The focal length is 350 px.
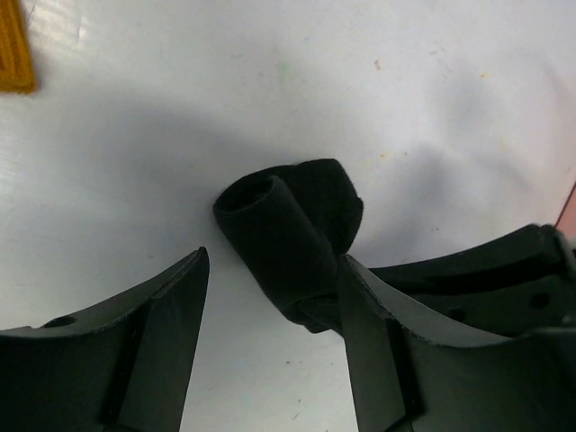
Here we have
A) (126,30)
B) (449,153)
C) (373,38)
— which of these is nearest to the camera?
(126,30)

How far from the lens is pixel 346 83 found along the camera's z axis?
199 mm

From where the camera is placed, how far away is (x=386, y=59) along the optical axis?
20.9 centimetres

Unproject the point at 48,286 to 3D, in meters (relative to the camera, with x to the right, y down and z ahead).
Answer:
(-0.104, 0.030, 0.152)

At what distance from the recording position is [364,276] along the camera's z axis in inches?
4.45

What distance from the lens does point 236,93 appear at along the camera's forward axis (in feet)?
0.553

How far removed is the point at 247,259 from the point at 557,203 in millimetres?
389

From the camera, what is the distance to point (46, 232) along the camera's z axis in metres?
0.146

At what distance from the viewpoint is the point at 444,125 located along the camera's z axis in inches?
9.95

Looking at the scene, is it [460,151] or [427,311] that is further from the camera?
[460,151]

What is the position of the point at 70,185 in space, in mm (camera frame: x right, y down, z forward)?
(-90, -13, 145)

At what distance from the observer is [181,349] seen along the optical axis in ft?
0.368

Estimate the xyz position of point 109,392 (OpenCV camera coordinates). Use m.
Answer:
(-0.035, 0.034, 0.068)

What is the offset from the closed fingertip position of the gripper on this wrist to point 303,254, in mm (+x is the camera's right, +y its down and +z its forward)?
(15, 1, 30)

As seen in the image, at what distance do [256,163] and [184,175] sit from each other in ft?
0.127

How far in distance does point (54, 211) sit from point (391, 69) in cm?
19.5

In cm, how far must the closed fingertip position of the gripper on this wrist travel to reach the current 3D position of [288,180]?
5.7

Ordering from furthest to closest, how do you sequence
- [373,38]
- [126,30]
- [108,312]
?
1. [373,38]
2. [126,30]
3. [108,312]

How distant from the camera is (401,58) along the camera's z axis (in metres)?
0.214

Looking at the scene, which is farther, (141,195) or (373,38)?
(373,38)

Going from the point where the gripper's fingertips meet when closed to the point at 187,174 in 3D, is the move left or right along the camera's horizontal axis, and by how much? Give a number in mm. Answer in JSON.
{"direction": "left", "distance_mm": 42}

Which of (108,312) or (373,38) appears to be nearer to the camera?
(108,312)

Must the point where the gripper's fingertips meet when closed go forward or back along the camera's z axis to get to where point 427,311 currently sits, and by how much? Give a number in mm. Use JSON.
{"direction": "back", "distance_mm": 63}

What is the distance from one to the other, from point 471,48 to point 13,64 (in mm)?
262

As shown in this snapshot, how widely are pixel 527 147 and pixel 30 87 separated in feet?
1.222

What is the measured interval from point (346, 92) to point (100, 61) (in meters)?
0.125

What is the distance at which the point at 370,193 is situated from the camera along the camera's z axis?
236 millimetres
